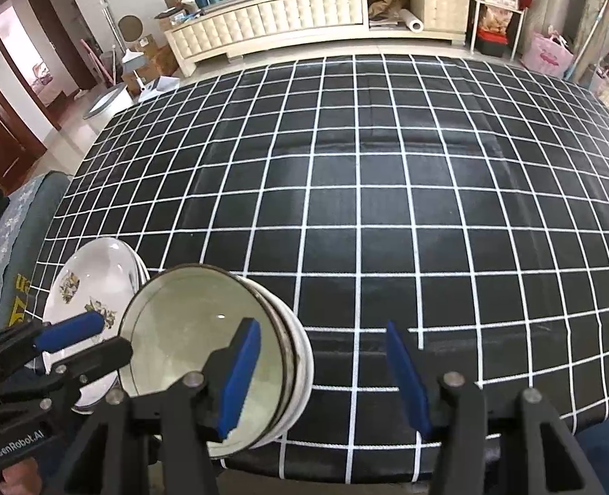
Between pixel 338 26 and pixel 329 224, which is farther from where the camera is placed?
pixel 338 26

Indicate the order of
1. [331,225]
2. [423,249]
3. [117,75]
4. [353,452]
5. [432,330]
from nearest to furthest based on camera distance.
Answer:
1. [353,452]
2. [432,330]
3. [423,249]
4. [331,225]
5. [117,75]

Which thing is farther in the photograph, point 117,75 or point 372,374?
point 117,75

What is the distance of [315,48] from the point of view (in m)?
1.315

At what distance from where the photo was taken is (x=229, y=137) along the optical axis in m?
0.354

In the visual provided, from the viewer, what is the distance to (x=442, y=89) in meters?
0.333

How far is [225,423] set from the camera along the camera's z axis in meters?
0.067

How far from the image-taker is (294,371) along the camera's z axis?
135mm

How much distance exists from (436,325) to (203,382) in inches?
7.33

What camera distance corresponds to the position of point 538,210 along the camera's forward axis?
0.730 feet

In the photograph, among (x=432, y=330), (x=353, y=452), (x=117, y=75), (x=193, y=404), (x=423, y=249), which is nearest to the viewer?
(x=193, y=404)

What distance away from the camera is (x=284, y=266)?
251 mm

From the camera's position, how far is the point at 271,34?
1.248 metres

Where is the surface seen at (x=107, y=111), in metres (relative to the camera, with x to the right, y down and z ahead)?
(-1.158, -0.787, 1.197)

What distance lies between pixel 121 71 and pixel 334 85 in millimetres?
2120

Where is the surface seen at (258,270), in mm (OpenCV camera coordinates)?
(-42, 21, 253)

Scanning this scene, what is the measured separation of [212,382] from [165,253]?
0.243m

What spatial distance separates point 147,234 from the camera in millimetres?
304

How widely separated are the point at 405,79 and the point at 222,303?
0.401 meters

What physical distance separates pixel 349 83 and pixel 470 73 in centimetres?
21.8

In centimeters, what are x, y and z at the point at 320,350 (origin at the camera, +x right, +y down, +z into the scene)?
(1.2, 8.0, 21.1)

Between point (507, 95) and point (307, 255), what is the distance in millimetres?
409

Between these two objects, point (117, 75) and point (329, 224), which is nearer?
point (329, 224)
